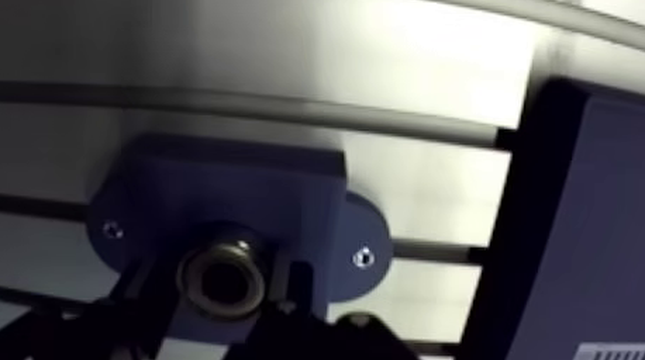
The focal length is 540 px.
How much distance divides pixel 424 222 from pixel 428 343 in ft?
0.220

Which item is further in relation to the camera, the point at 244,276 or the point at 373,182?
the point at 373,182

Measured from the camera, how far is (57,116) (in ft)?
0.620

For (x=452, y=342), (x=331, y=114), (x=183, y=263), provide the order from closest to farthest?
(x=183, y=263) < (x=331, y=114) < (x=452, y=342)

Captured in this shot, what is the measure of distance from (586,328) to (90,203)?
219 mm

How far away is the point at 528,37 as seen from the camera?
17.6 centimetres

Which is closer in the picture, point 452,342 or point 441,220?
point 441,220

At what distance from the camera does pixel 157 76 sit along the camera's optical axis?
7.20 inches

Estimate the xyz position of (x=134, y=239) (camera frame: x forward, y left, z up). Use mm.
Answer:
(182, 66, -21)

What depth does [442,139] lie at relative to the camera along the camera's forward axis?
19.6 centimetres

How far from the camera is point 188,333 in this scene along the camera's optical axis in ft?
0.646

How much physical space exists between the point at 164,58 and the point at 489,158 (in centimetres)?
12.3

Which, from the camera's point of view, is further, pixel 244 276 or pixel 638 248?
pixel 638 248

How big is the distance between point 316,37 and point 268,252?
2.93 inches

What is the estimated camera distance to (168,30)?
17.7 centimetres

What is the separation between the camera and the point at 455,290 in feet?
0.711

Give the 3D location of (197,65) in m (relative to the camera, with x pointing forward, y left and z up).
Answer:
(0.182, 0.043, 0.040)

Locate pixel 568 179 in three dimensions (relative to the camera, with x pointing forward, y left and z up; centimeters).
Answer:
(16.3, -8.0, 0.1)

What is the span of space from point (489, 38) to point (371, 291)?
0.105 metres

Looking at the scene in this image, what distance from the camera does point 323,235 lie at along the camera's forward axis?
0.181m

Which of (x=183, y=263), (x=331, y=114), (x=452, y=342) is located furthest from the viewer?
(x=452, y=342)

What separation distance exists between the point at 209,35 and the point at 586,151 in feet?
0.469

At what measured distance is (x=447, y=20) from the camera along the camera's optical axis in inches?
6.87
